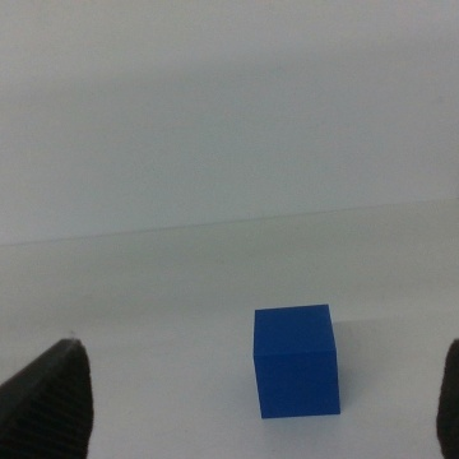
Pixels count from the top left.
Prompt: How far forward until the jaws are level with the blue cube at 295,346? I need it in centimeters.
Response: 19.7

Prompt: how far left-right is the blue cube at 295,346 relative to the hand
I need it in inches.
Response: right 1.1

